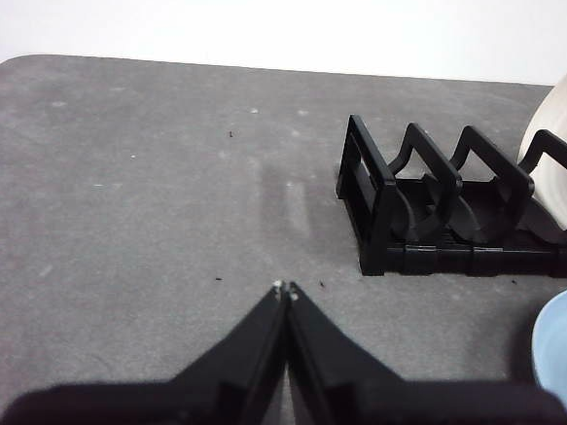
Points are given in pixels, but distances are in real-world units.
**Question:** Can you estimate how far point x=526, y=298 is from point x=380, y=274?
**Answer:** 10.5 cm

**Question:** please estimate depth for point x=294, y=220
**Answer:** 37.2 cm

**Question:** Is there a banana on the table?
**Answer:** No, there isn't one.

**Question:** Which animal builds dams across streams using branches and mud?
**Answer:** Beavers build dams out of branches and mud.

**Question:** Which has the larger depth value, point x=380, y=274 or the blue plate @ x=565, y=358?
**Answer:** point x=380, y=274

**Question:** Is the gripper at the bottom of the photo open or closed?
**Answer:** The gripper looks closed, with its fingertips together.

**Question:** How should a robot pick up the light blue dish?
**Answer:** Grip it gently by the rim.

